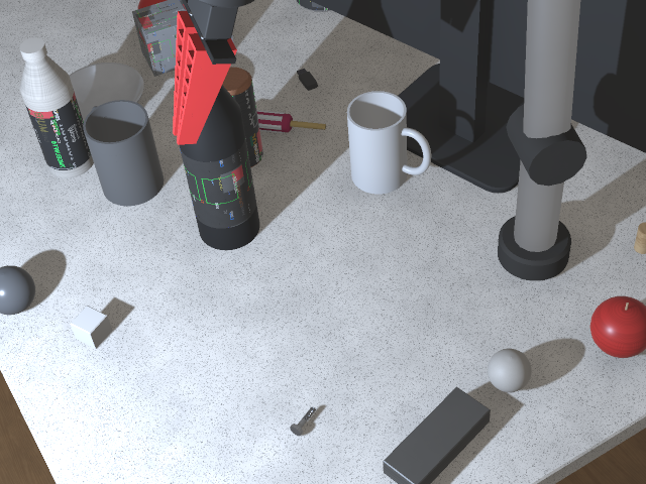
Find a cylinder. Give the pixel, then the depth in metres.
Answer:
(644, 238), 1.254 metres

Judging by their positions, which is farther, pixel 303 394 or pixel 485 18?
pixel 485 18

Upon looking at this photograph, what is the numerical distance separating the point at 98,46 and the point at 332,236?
0.528 meters

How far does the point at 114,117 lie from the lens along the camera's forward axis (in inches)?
54.04

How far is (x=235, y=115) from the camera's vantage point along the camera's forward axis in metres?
1.196

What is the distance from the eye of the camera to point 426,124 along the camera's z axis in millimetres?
1433

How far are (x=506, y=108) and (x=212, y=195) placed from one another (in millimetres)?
435

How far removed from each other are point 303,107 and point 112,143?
298 millimetres

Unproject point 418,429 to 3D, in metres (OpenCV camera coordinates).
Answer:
(0.097, 0.191, 1.110)

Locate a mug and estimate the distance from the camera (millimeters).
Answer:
(382,146), 1307 millimeters

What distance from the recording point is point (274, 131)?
57.15 inches

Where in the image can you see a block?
(437, 440)

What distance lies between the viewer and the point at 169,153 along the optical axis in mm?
1445

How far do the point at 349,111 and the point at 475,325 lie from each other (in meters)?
0.303

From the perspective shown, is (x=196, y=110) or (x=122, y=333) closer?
(x=196, y=110)

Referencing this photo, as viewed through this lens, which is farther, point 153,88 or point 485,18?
point 153,88

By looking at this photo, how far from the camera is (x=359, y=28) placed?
1594mm

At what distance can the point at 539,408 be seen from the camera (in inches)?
45.05

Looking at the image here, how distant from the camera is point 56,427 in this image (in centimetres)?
117.1

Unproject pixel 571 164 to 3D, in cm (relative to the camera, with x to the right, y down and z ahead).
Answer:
(25.8, -8.0, 113.0)

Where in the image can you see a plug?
(307, 79)
